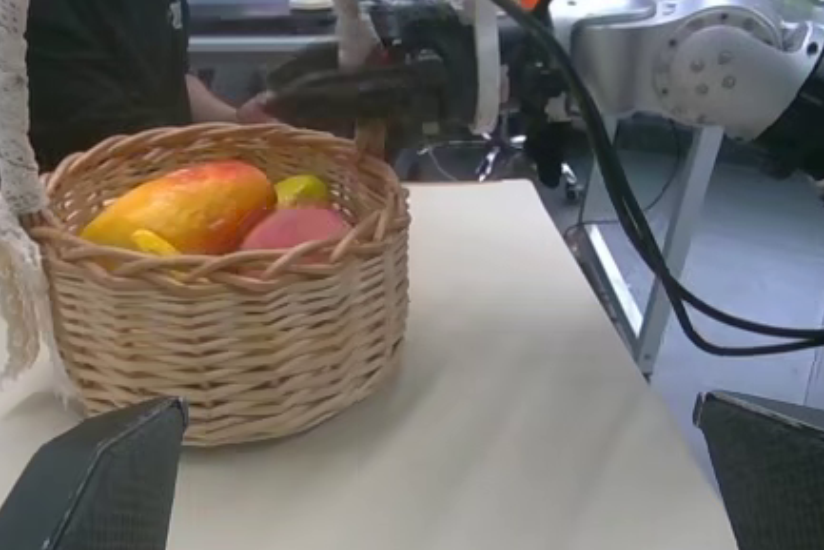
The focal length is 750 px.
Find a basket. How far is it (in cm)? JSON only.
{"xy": [271, 341], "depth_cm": 31.9}
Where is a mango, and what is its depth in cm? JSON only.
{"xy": [195, 210], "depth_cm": 37.4}
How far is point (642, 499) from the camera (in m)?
0.336
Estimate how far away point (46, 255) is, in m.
0.314
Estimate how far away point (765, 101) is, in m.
0.341
